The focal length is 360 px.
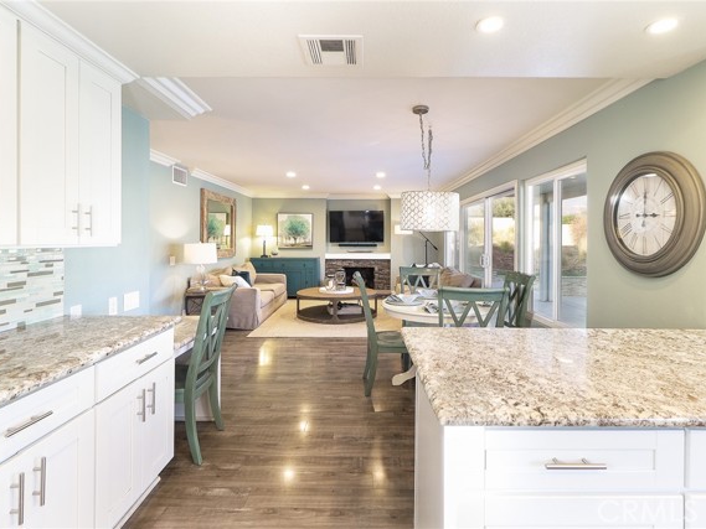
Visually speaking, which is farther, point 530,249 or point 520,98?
point 530,249

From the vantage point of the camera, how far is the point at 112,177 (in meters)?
2.02

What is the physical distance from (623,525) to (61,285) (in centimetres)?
261

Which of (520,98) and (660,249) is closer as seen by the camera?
(660,249)

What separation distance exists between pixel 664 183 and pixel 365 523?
2.43 metres

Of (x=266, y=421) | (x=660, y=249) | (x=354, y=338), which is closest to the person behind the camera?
(x=660, y=249)

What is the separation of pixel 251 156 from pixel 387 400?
358 cm

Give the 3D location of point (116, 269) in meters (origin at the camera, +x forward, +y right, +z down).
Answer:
(2.46, -1.59, 0.03)

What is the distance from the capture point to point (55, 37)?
5.30 feet

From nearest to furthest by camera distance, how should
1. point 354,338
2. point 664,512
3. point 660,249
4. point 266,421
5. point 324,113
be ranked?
point 664,512, point 660,249, point 266,421, point 324,113, point 354,338

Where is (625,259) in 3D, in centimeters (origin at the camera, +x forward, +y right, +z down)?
(233, 178, -3)

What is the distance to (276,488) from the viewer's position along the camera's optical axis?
197 cm

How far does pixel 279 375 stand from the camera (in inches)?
143

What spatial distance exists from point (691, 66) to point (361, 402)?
2.99 metres

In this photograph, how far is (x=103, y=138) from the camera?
76.4 inches

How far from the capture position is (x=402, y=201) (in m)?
3.35

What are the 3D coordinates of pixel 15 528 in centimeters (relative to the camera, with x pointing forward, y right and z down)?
(109, -100, 78)

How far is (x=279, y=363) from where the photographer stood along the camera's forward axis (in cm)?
398

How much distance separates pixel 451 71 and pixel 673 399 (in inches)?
67.6

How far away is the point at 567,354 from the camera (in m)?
1.37

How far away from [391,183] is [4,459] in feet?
21.7

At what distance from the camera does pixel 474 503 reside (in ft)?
2.95

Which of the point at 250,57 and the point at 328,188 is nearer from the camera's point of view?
the point at 250,57
